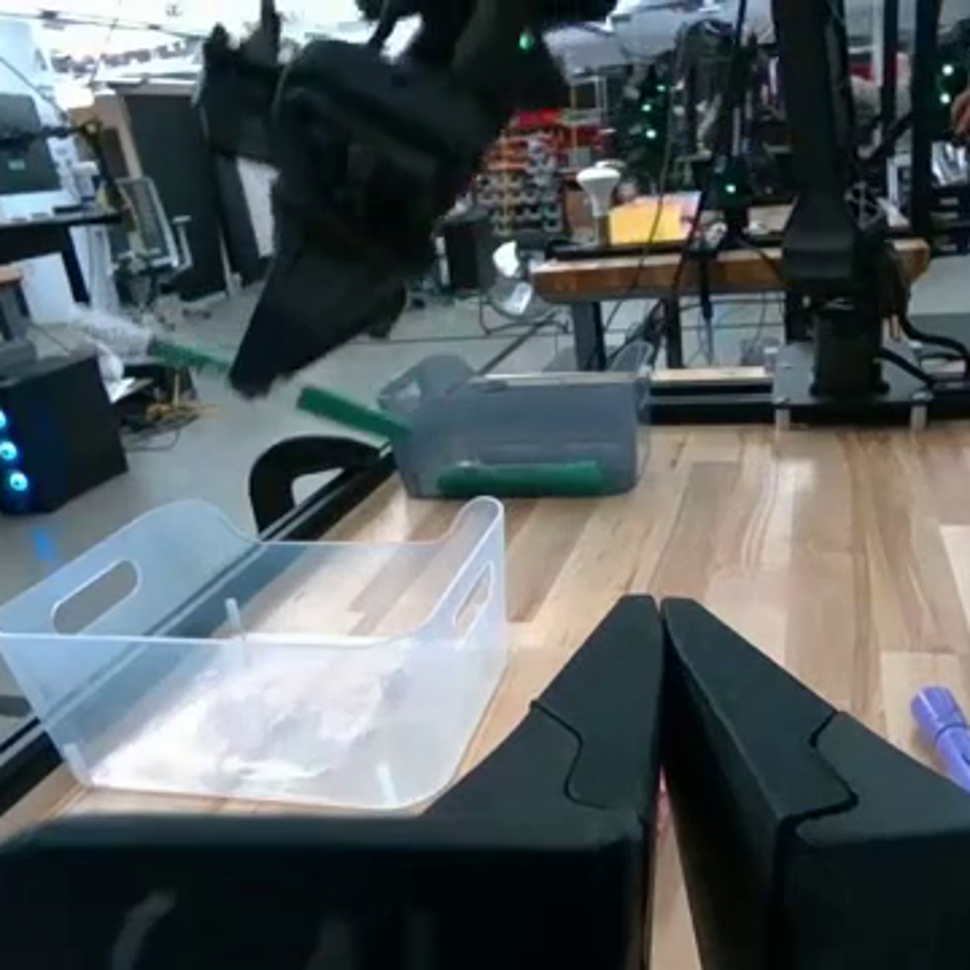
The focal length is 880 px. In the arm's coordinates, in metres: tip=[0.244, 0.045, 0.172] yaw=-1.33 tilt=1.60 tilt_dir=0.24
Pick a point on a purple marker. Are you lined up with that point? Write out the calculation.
Purple marker: at (941, 701)
Where the gripper would land if lowered straight down: below the picture
Error right in the picture ≈ 0.121 m
Error up in the picture ≈ 0.219 m
Picture right, in the arm's axes = (cos(yaw), sin(yaw)) = (cos(-1.33), sin(-1.33)) = (0.238, -0.971)
Picture up, in the arm's axes = (-sin(yaw), cos(yaw)) = (0.971, 0.238)
Move = error right × picture right + error up × picture up = 0.121 × (0.238, -0.971) + 0.219 × (0.971, 0.238) = (0.241, -0.065) m
New position = tip + move = (0.244, 0.045) + (0.241, -0.065) = (0.485, -0.020) m
Distance to move = √(0.241² + (-0.065)²) = 0.250 m
Lined up (within 0.02 m)? 0.250 ≥ 0.02, so no
